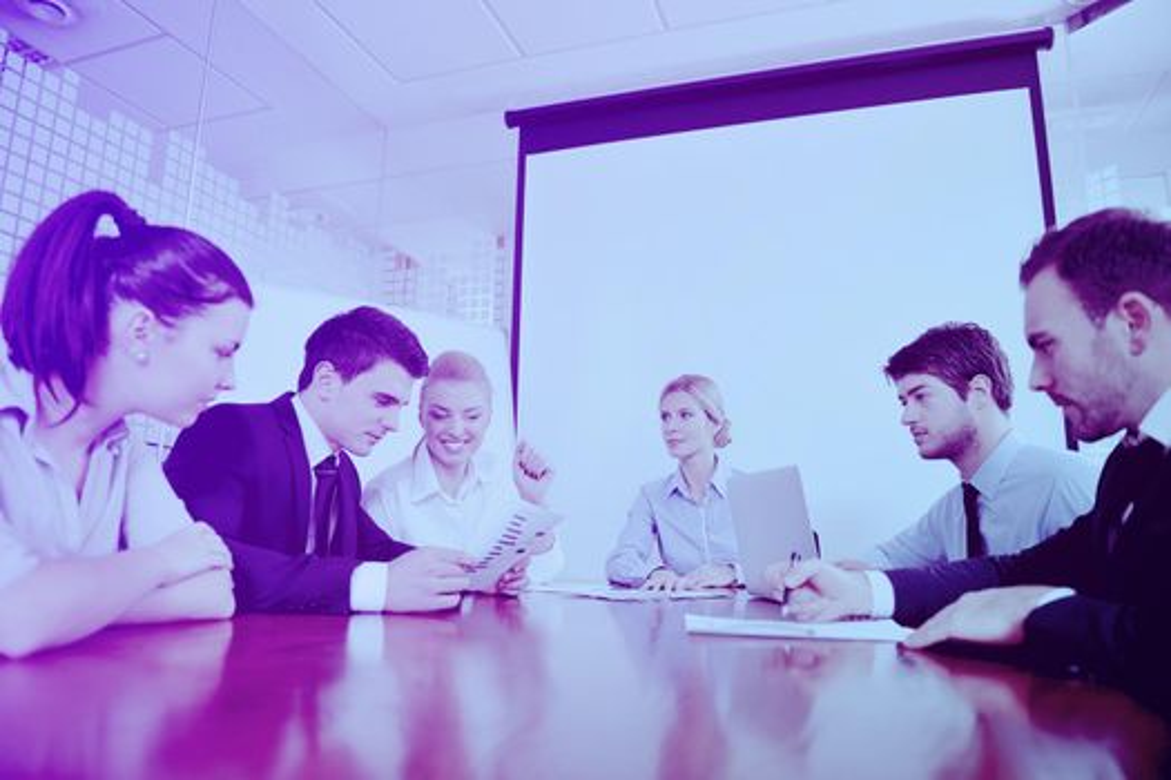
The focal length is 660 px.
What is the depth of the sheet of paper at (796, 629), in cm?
86.0
